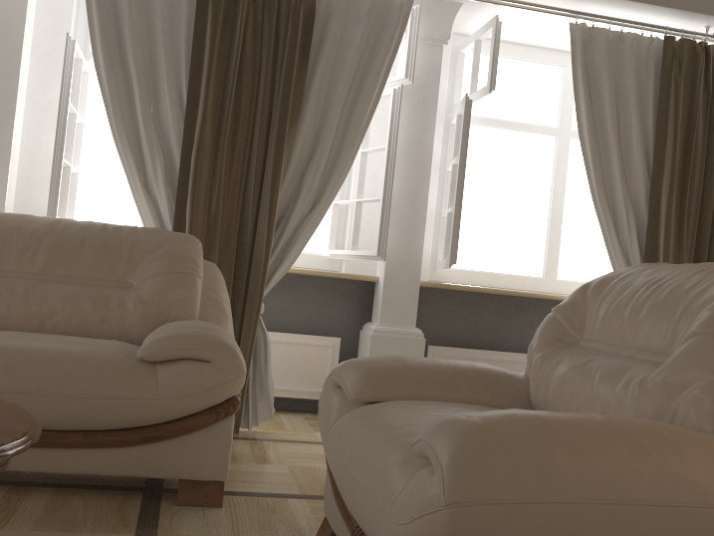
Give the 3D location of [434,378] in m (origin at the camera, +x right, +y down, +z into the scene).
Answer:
(0.21, 0.30, 2.38)

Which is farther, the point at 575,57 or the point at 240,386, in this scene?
the point at 575,57

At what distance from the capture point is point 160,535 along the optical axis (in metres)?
2.50

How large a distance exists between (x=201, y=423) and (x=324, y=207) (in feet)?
5.56

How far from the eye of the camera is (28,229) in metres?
3.37

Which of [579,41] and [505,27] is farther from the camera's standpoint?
[505,27]

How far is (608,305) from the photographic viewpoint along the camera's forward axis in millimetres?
2253

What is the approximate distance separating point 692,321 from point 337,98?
2694mm

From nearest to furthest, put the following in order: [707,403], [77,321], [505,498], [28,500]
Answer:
[505,498]
[707,403]
[28,500]
[77,321]

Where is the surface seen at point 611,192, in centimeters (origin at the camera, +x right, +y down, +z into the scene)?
(134, -39, 460)

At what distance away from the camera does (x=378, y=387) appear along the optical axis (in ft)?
7.63

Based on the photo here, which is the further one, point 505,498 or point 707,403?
point 707,403

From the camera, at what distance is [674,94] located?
452cm

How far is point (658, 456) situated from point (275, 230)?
3.01 m

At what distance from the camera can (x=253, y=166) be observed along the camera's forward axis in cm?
415

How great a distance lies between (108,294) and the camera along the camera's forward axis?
329cm

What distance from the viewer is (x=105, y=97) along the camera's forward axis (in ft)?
13.5

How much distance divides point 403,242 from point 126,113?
1557 millimetres

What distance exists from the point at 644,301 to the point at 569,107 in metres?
3.53

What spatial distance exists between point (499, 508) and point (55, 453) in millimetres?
1815

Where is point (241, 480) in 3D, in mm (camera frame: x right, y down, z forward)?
(-420, 774, 3234)

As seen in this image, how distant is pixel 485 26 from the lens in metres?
4.76

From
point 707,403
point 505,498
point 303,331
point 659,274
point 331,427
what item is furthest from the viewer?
point 303,331
